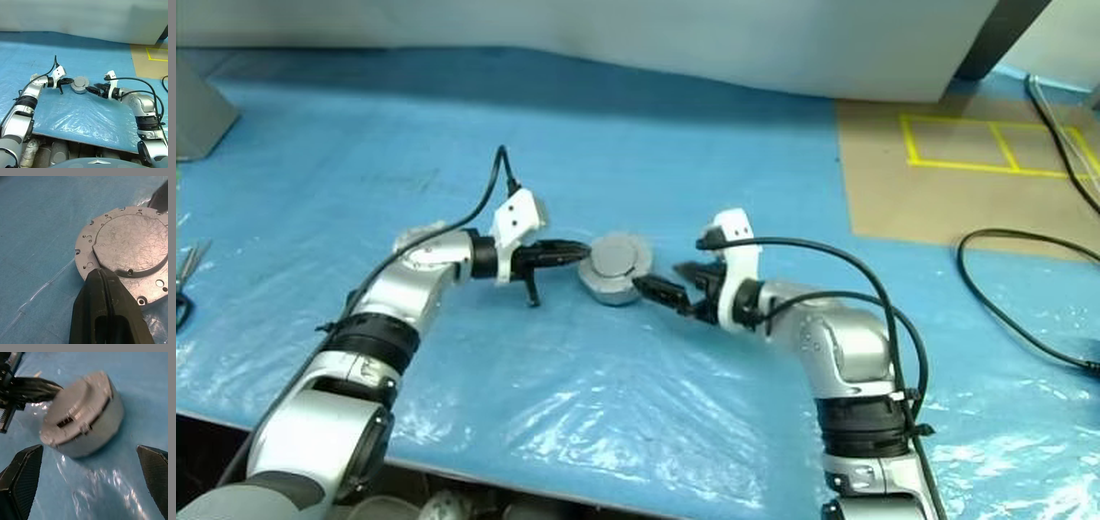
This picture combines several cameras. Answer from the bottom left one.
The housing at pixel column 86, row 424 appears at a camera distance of 11.6 centimeters.
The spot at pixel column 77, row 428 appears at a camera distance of 11.9 centimeters.
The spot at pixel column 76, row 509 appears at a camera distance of 13.5 centimeters.
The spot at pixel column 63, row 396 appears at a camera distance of 15.1 centimeters.
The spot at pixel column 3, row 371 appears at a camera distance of 15.4 centimeters.
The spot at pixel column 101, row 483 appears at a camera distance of 13.4 centimeters.
